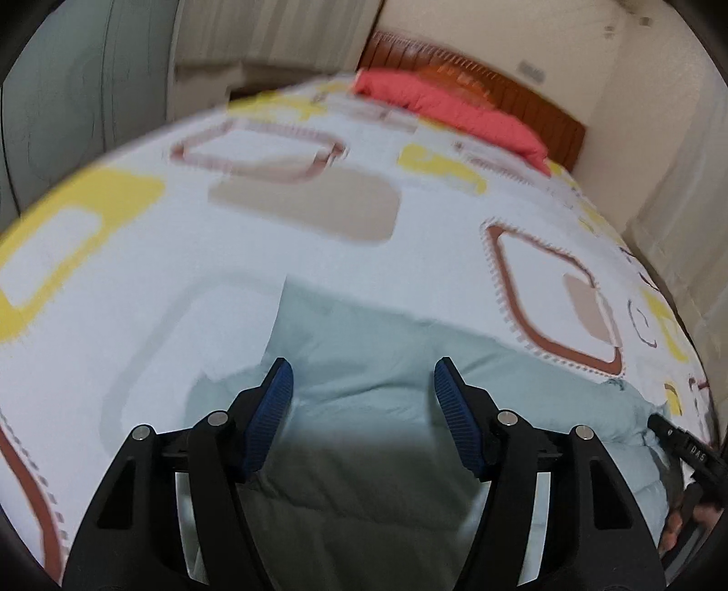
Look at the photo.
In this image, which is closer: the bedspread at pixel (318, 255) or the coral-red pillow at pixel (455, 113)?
bedspread

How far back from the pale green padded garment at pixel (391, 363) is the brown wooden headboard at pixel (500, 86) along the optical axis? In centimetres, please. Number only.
93.6

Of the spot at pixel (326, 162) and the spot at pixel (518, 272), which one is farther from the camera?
spot at pixel (326, 162)

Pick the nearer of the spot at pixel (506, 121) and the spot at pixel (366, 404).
spot at pixel (366, 404)

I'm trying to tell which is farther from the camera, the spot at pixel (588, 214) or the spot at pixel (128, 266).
spot at pixel (588, 214)

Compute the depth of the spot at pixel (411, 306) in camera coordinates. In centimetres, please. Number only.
21.8

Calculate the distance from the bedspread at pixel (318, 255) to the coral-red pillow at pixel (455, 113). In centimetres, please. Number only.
102.6

